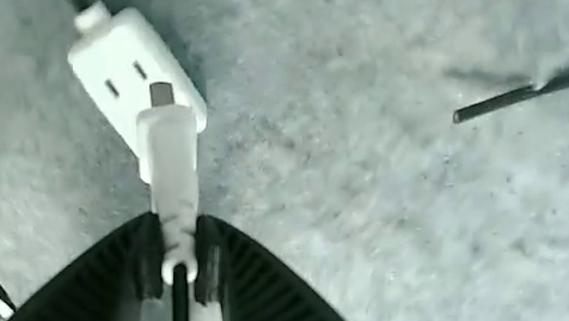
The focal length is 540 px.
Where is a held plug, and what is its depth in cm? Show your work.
Pixel: (169, 150)
Edges: (166, 83), (170, 284)
Apparent size = sqrt((170 - 166)^2 + (284 - 83)^2) = 201 px
True size: about 5.2 cm
Depth = focal length * true size / apparent size = 540 * 5.2 / 201 = 14.0 cm
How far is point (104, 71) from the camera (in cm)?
18.2
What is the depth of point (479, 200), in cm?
22.2
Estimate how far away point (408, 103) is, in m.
0.206
